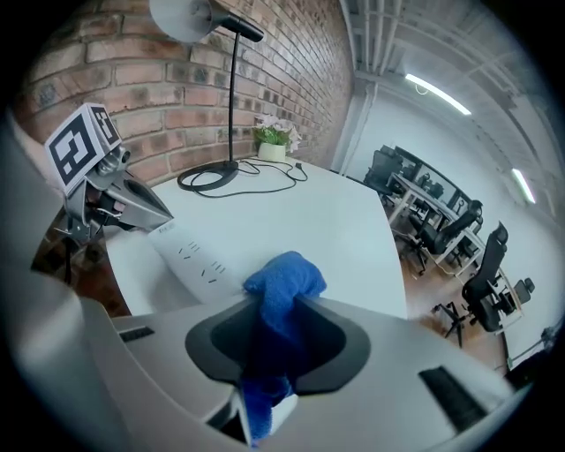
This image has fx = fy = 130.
distant one of the point at <214, 190>, the point at <328, 167> = The point at <328, 167>.
measured depth of the point at <372, 116> = 220 cm.
camera depth of the point at <259, 141> = 54 cm.
farther from camera (the point at <338, 160> vs the point at <387, 222>) = The point at <338, 160>.
estimated 3D distance, the point at <259, 141> to the point at <214, 190> = 39 cm.
the point at <206, 264> distance from viewpoint = 16 cm.
true distance the point at <206, 264> to the point at <328, 167> = 348 cm.
